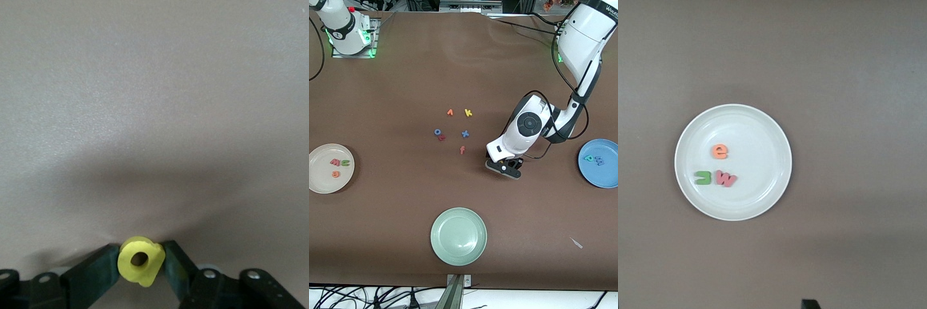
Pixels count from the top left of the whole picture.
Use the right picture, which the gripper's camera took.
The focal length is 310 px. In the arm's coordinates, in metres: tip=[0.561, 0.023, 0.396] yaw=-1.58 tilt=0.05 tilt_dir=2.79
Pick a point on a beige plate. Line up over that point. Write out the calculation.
Beige plate: at (755, 136)
Where the gripper would land: (728, 189)
Gap right in the picture ~ 0.047 m
Gap up in the picture ~ 0.092 m
Picture right, in the arm's axes = (cos(yaw), sin(yaw)) = (cos(-1.58), sin(-1.58)) = (-0.009, -1.000)
Picture up, in the arm's axes = (-sin(yaw), cos(yaw)) = (1.000, -0.009)
Move = gap right * picture right + gap up * picture up = 0.047 * (-0.009, -1.000) + 0.092 * (1.000, -0.009) = (0.092, -0.048) m
Goal = tip + move = (0.561, 0.023) + (0.092, -0.048) = (0.653, -0.025) m
Length of the move = sqrt(0.092**2 + (-0.048)**2) = 0.104 m
Lined up before the move (within 0.02 m)? 0.104 >= 0.02, so no
